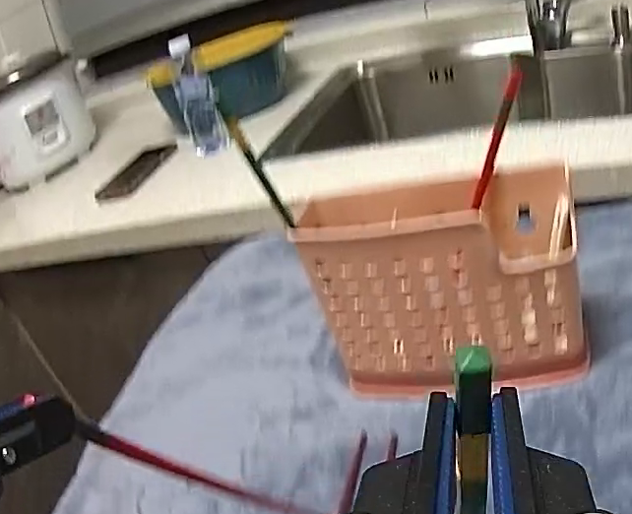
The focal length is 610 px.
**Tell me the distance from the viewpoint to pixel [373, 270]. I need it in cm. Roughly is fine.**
Estimated at 39 cm.

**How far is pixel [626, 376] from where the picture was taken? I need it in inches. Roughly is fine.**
Roughly 15 in from the viewpoint.

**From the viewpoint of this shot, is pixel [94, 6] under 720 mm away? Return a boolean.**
false

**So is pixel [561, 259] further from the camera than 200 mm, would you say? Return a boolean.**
true

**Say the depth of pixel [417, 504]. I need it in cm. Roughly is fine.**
That's 9 cm.

